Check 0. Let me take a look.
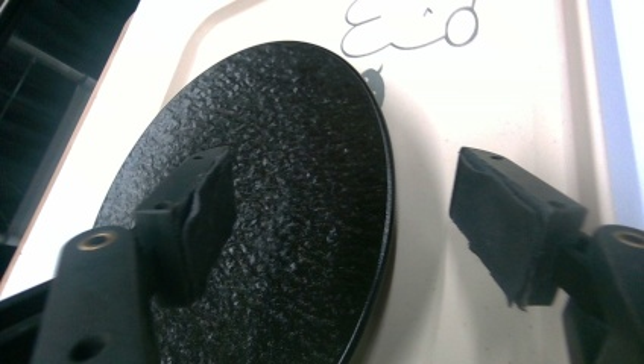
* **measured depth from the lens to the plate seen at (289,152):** 16.0 cm
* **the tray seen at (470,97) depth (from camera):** 13.4 cm
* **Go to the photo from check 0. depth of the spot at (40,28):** 141.4 cm
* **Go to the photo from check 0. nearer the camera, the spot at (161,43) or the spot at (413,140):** the spot at (413,140)
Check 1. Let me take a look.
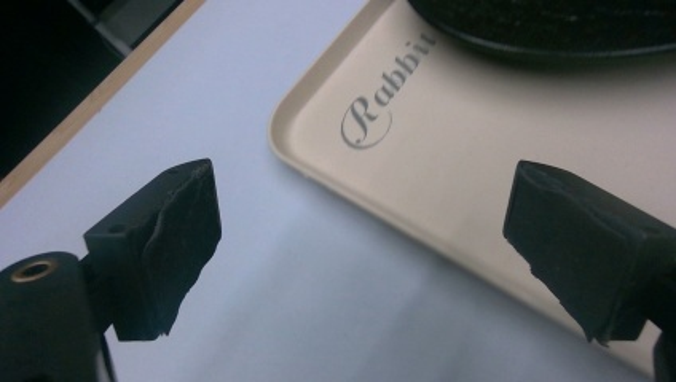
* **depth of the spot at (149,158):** 26.2 cm
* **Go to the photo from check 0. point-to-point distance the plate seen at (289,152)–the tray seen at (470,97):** 8.3 cm
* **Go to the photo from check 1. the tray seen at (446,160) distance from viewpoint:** 16.3 cm
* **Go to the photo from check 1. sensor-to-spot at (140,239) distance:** 6.7 cm
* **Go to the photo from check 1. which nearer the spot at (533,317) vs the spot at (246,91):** the spot at (533,317)
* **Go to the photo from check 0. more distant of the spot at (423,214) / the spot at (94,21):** the spot at (94,21)
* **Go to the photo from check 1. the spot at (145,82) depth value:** 33.1 cm
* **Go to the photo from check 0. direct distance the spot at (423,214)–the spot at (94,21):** 200.3 cm
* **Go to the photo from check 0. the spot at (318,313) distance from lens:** 11.6 cm
